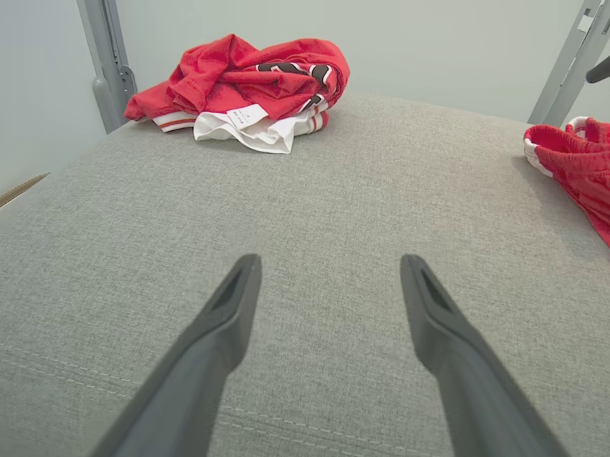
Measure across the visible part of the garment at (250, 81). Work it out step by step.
Physical size ≈ 20.5 cm
Edges: (148, 88), (348, 75)
Size in pixels = √((348 − 148)² + (88 − 75)²) = 200 px
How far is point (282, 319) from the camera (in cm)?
21.3
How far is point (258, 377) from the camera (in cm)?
19.6
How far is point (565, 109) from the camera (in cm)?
74.7
